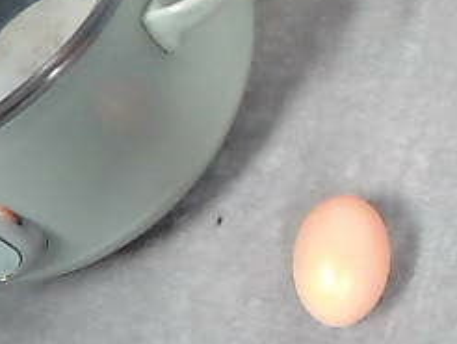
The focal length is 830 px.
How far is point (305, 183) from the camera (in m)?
0.411
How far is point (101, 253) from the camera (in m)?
0.392
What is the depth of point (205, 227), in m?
0.416
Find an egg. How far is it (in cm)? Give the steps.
Location: (340, 259)
Edges: (342, 196), (342, 326)
Apparent span = 326 - 196 = 130 px
True span ≈ 5.6 cm
Depth = focal length · true span / apparent span = 830 · 5.6 / 130 = 35.8 cm
